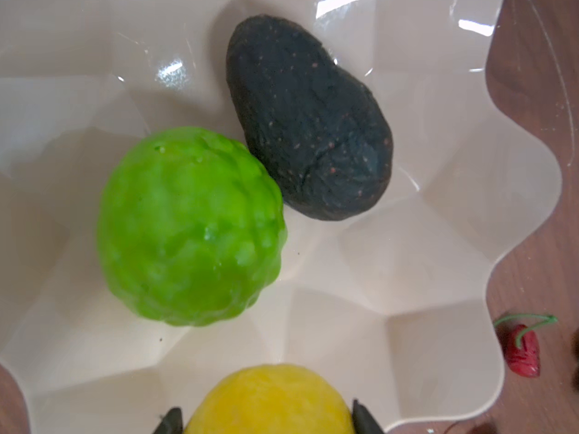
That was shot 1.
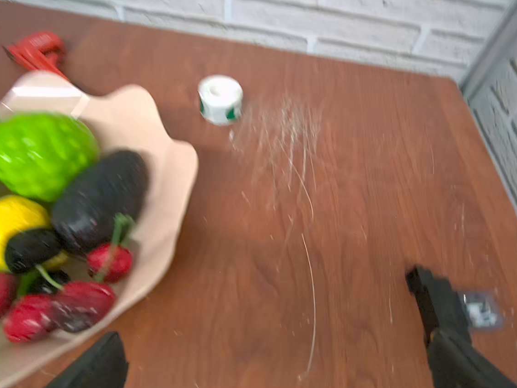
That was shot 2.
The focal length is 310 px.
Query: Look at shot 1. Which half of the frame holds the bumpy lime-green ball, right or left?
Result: left
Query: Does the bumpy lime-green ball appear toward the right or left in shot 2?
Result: left
